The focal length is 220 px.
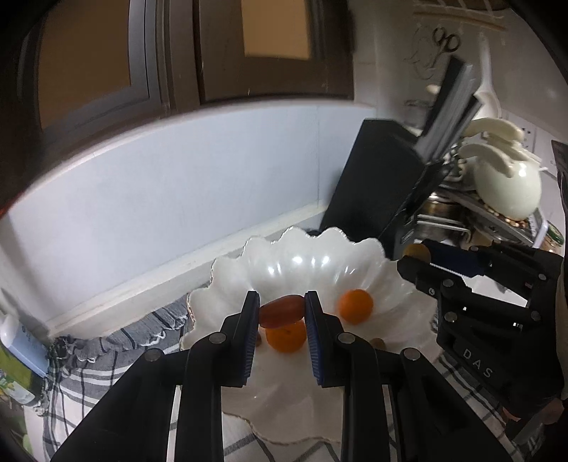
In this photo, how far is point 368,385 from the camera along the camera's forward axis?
0.053 m

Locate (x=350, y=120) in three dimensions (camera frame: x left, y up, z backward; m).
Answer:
(-0.136, 0.238, -0.366)

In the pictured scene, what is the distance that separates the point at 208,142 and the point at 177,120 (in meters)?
0.053

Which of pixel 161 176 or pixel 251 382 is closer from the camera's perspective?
pixel 251 382

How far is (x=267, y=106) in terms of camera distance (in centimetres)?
27.2

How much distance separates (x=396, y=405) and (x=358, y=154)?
0.948ft

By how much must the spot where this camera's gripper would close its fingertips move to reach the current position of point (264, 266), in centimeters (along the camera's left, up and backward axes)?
(2.4, 0.0, -17.7)

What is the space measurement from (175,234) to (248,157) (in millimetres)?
150

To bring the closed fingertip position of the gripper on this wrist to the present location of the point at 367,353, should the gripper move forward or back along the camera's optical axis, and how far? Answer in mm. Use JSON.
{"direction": "back", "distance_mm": 63}

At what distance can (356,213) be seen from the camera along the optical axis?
12.55 inches

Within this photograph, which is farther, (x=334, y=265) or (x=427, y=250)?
(x=334, y=265)

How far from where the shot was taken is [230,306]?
0.269 meters

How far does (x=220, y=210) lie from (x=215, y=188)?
35mm

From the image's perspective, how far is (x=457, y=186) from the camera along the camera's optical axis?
305mm

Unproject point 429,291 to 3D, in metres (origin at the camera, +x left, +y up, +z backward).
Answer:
(-0.092, -0.031, -0.111)

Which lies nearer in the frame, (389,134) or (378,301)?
(389,134)

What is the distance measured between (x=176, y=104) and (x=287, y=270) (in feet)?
0.987

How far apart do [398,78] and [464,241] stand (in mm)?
404

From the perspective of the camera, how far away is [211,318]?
237 millimetres

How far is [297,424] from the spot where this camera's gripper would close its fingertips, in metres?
0.137

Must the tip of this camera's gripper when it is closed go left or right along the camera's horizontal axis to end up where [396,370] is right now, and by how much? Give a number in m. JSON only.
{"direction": "right", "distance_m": 0.042}

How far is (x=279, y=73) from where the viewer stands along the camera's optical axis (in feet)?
0.999

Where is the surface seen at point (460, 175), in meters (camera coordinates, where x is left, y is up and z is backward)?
(-0.345, 0.127, -0.300)

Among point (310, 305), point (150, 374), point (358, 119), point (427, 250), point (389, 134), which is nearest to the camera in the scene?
point (150, 374)

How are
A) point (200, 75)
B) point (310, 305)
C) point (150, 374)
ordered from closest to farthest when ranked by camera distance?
1. point (150, 374)
2. point (310, 305)
3. point (200, 75)

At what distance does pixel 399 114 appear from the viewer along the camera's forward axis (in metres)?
0.406

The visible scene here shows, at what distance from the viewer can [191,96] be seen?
252 millimetres
